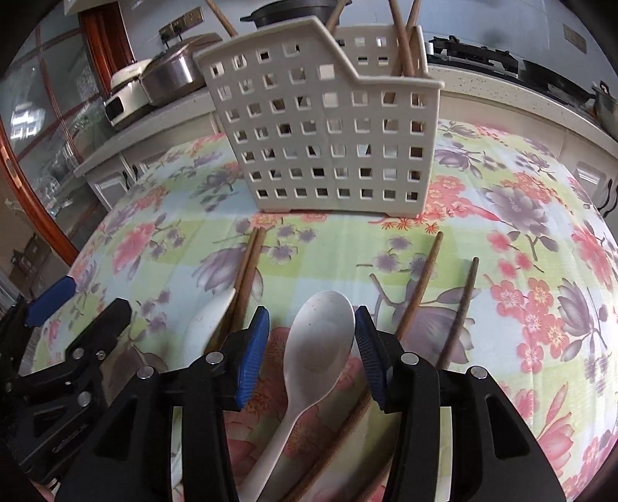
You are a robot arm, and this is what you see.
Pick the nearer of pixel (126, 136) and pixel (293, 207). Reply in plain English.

Between pixel (126, 136) and pixel (293, 207), the one more in the foreground is pixel (293, 207).

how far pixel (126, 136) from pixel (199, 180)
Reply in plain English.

From pixel (126, 136) to pixel (199, 180) it is 41.6 centimeters.

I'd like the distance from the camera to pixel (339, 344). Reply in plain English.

Pixel (339, 344) is at a depth of 11.1 centimeters.

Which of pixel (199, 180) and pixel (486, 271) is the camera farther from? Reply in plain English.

Between pixel (199, 180) and pixel (486, 271), the object deeper in the scene is pixel (199, 180).

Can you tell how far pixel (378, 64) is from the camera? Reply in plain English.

The camera depth at pixel (378, 64) is 14.3 centimeters.

